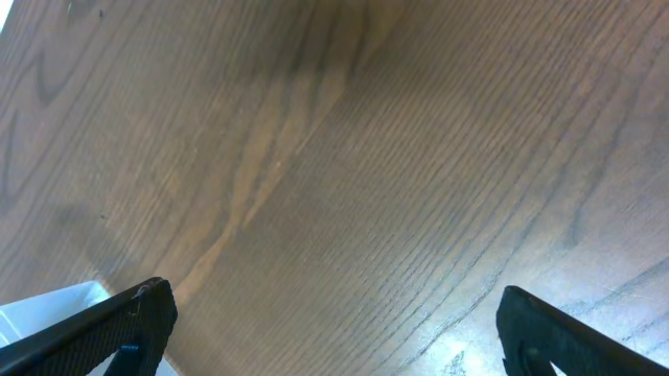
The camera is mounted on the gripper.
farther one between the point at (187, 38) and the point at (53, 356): the point at (187, 38)
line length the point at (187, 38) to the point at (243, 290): 8.6 inches
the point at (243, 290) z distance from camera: 11.2 inches
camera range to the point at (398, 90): 9.2 inches
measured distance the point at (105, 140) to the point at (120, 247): 4.1 inches
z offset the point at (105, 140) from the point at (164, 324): 9.0 inches
